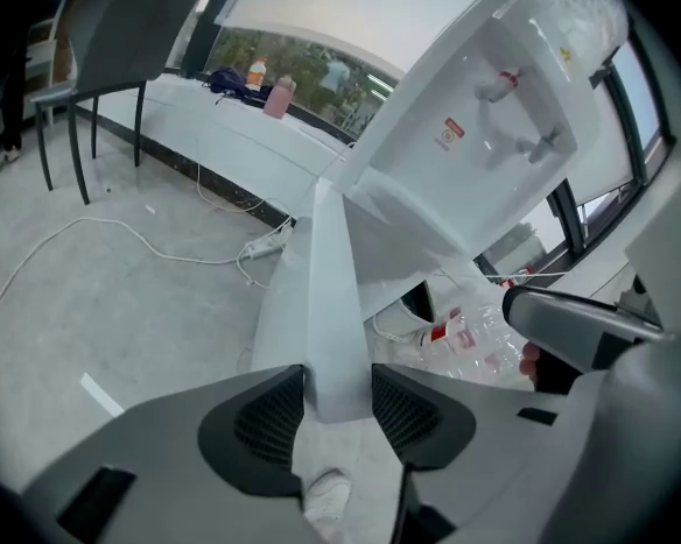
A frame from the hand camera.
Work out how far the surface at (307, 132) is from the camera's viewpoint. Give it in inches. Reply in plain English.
20.5 in or so.
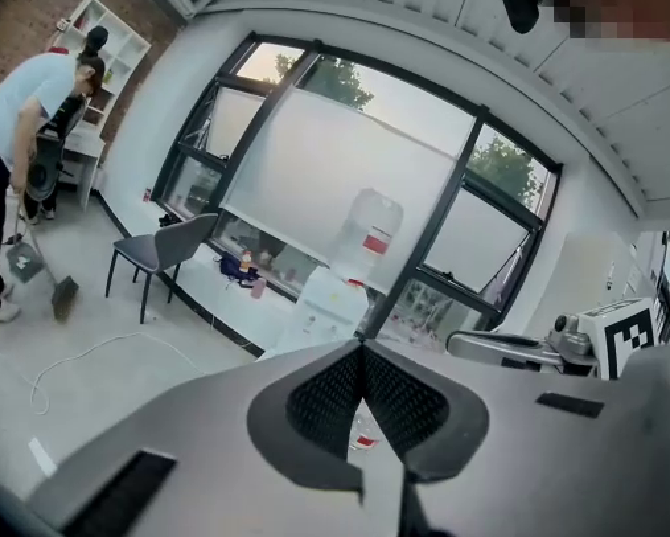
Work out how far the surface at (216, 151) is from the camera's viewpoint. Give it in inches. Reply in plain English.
65.0 in or so.
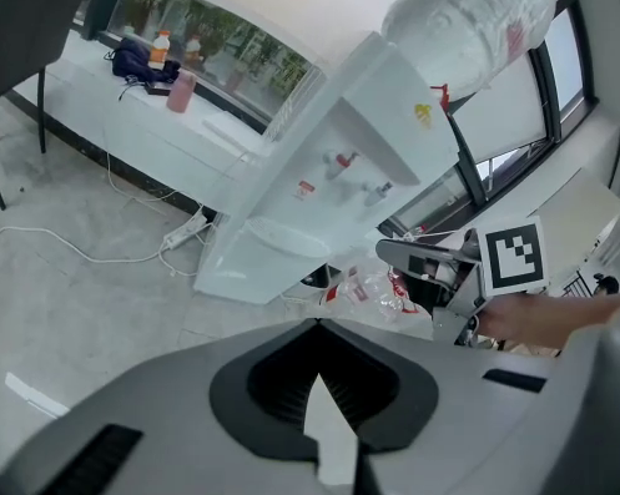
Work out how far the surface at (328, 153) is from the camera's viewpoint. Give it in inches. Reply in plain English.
12.0 in or so.
